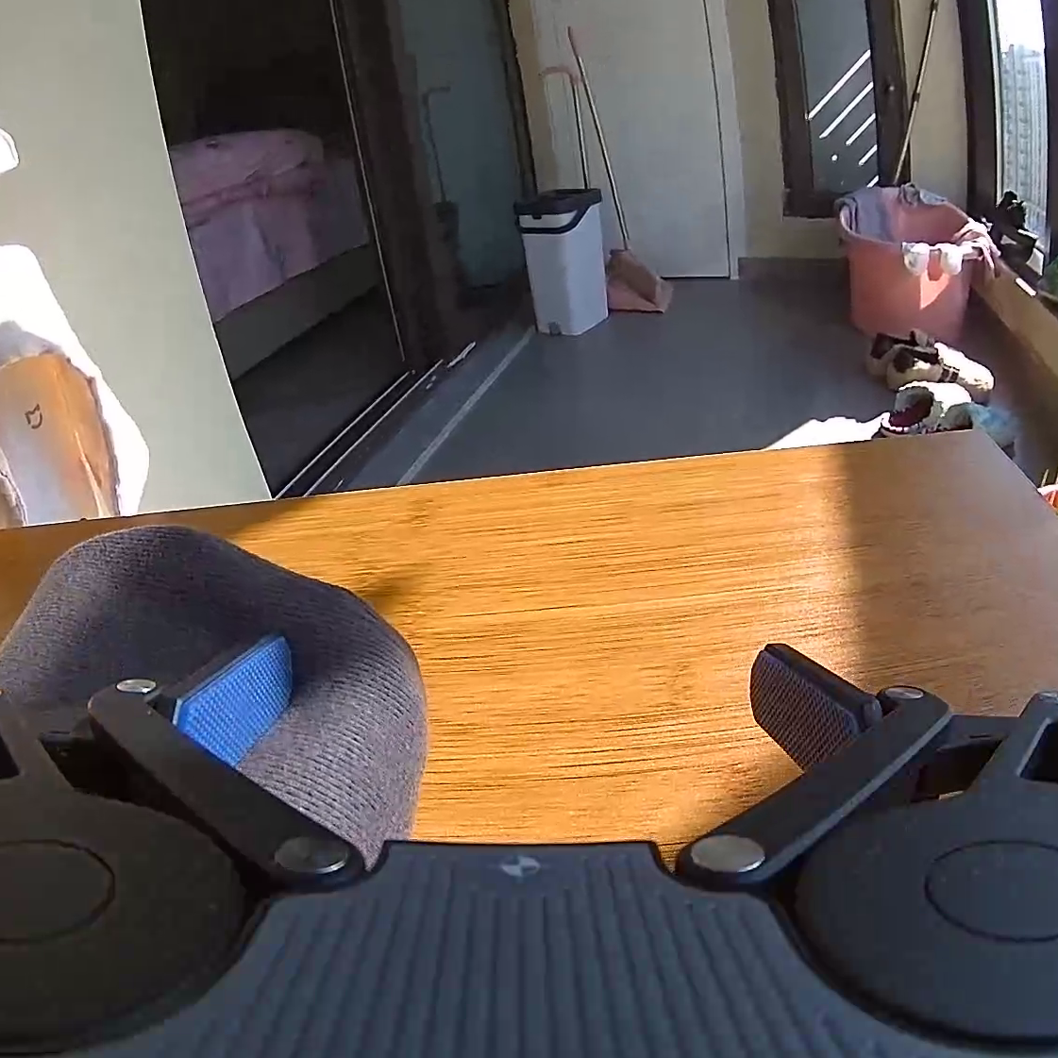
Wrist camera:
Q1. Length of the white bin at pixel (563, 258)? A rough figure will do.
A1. 0.4 m.

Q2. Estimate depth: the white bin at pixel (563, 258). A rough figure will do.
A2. 1.9 m.

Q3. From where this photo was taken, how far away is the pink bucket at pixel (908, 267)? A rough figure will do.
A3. 1.5 m.

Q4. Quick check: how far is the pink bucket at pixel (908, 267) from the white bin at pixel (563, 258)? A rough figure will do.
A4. 0.9 m.

